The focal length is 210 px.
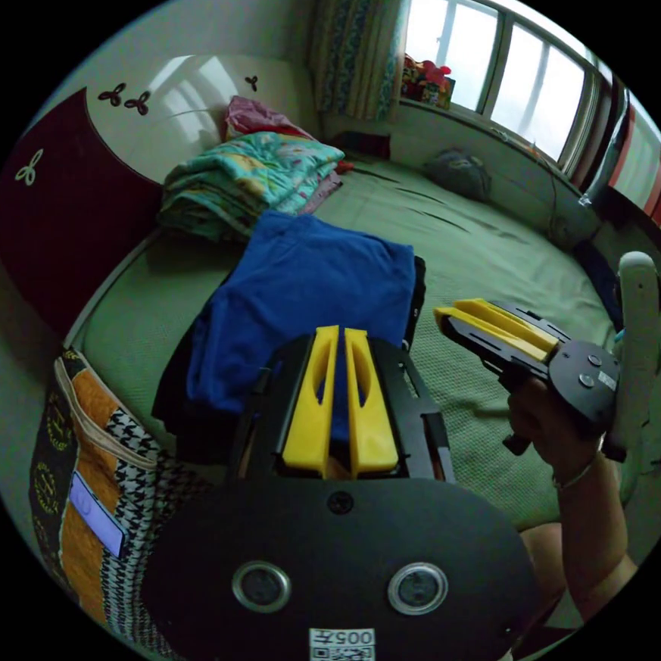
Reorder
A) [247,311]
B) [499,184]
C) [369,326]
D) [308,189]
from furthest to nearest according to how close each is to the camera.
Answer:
[499,184] → [308,189] → [369,326] → [247,311]

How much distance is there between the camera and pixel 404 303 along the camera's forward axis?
279mm

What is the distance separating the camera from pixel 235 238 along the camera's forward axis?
1.518ft

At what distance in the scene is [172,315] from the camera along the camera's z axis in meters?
0.369

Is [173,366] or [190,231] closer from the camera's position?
[173,366]

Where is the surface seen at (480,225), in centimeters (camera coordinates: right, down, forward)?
(65.9, -48.4, 74.5)

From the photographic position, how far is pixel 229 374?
17.6 cm

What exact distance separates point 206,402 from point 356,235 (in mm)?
306

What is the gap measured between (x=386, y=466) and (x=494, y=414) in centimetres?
38.7

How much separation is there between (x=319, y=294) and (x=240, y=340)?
10.6 centimetres

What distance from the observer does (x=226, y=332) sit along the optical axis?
0.606 ft

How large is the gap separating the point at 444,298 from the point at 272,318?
391 mm

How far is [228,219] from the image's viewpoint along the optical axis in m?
0.406

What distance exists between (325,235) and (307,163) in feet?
1.238

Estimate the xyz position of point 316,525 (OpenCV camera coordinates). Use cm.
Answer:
(-0.5, 4.8, 3.9)

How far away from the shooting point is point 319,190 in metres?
0.631

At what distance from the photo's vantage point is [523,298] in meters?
0.482

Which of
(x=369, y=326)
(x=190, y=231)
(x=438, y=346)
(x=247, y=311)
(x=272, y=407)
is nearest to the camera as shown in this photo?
(x=272, y=407)

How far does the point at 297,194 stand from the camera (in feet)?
1.623

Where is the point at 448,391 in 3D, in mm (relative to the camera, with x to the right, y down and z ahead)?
(203, 103, 322)

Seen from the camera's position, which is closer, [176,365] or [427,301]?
[176,365]

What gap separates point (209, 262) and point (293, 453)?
0.516m

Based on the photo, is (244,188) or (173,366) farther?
(244,188)
